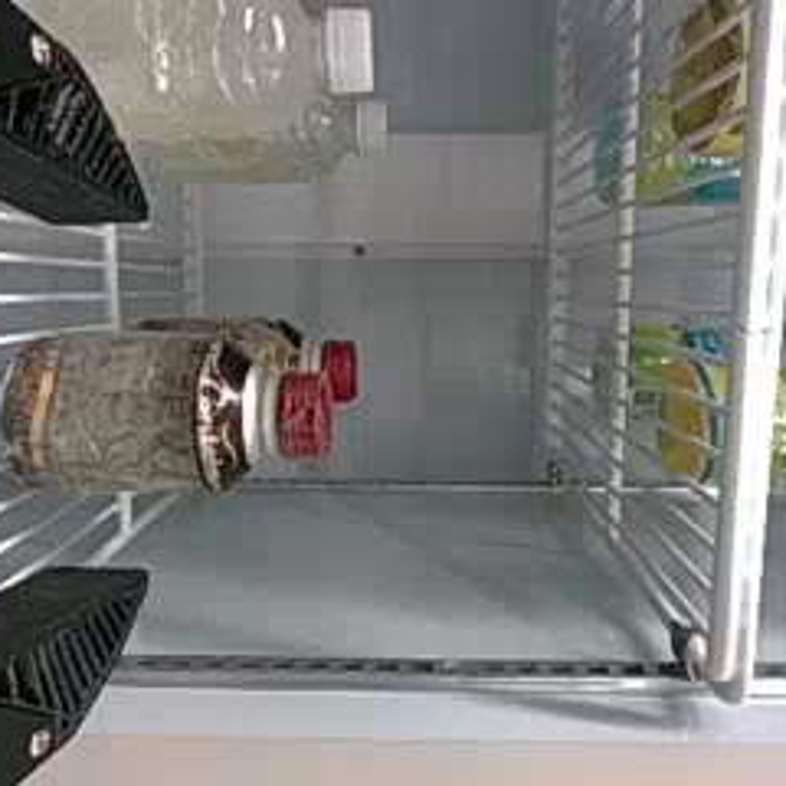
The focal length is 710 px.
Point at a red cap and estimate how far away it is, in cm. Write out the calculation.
Location: (306, 391)
Edges: (306, 374), (306, 460)
Apparent size = 460 - 374 = 86 px
True size ≈ 3.6 cm
Depth = focal length · true size / apparent size = 710 · 3.6 / 86 = 29.7 cm
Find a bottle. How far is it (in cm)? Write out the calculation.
Location: (139, 411)
Edges: (1, 412), (329, 412)
Apparent size = 329 - 1 = 328 px
True size ≈ 13.0 cm
Depth = focal length · true size / apparent size = 710 · 13.0 / 328 = 28.1 cm
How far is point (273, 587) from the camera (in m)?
0.375
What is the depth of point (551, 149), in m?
0.534
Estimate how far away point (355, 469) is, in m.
0.587
